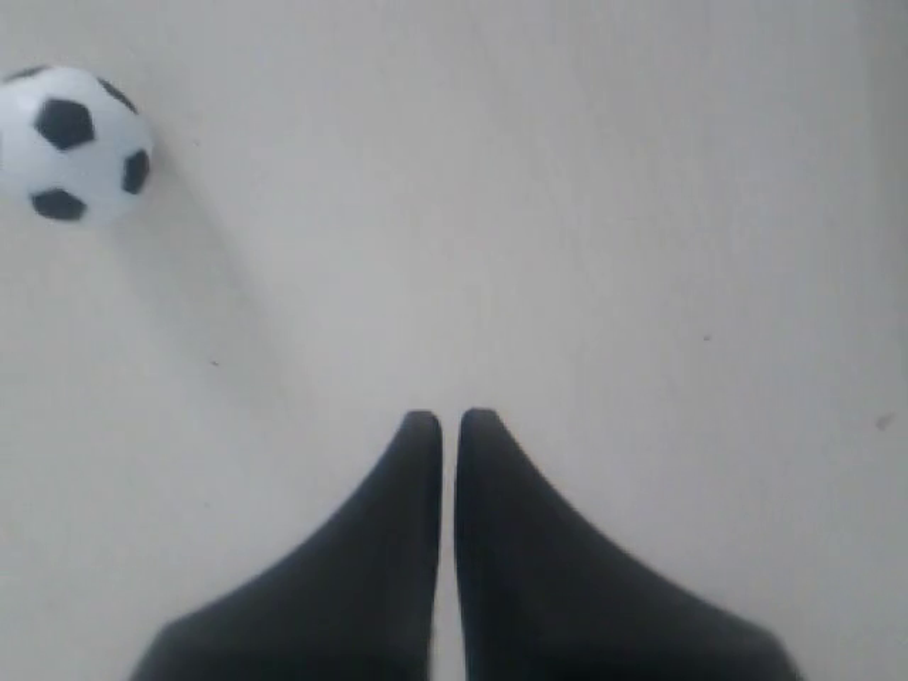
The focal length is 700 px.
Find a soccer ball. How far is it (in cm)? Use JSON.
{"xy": [74, 138], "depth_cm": 14.6}
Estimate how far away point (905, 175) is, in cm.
16.9
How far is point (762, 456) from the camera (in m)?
0.206
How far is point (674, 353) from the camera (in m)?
0.194
